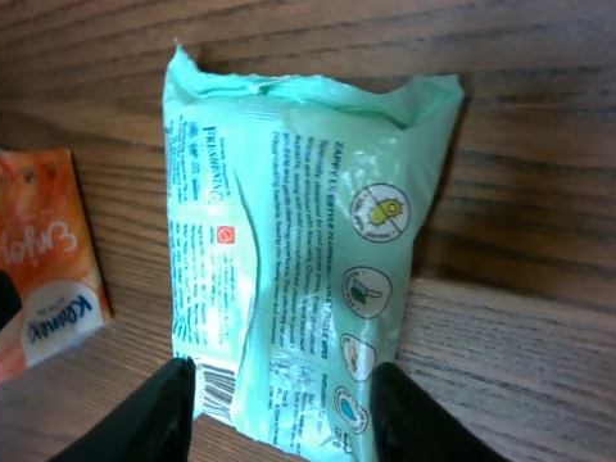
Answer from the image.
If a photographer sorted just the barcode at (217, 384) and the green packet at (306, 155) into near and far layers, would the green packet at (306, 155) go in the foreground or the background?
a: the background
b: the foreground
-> b
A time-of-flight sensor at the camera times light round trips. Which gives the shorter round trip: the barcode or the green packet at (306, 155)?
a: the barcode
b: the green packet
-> b
